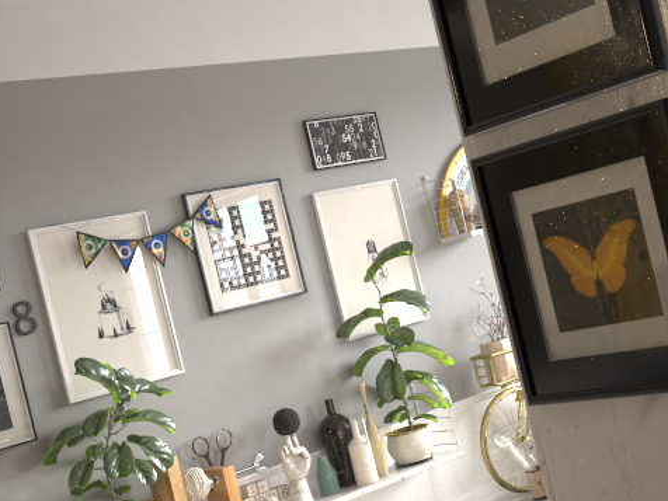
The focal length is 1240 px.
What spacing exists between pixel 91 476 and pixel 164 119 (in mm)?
1738

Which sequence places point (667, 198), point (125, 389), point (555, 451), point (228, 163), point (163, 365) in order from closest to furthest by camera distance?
1. point (667, 198)
2. point (555, 451)
3. point (125, 389)
4. point (163, 365)
5. point (228, 163)

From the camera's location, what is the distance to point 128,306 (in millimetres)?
5876

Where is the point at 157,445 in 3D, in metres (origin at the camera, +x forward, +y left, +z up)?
(5.54, 0.77, -0.86)

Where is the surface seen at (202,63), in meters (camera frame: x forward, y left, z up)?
(6.35, 0.65, 0.93)

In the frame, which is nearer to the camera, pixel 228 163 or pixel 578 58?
pixel 578 58

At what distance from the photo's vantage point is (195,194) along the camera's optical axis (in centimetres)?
618

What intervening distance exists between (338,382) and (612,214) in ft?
16.4

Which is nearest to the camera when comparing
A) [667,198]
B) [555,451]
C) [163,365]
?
[667,198]

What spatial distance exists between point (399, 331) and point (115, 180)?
1607 millimetres

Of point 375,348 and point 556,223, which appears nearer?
point 556,223

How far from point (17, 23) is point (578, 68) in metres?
4.65

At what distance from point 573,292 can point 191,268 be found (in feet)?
15.1

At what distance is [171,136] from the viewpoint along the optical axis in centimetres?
618

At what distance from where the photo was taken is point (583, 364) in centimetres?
166

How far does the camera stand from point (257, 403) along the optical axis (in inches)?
245

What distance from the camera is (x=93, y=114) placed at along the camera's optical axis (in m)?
5.96

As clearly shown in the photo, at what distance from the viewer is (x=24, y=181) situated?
5.71 meters

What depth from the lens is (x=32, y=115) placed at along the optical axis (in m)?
5.78

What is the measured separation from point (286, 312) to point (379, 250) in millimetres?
697

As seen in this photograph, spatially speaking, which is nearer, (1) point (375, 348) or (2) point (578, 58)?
(2) point (578, 58)

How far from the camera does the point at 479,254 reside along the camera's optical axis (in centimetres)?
725

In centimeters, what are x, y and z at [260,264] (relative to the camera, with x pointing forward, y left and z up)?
(633, 37, -7)
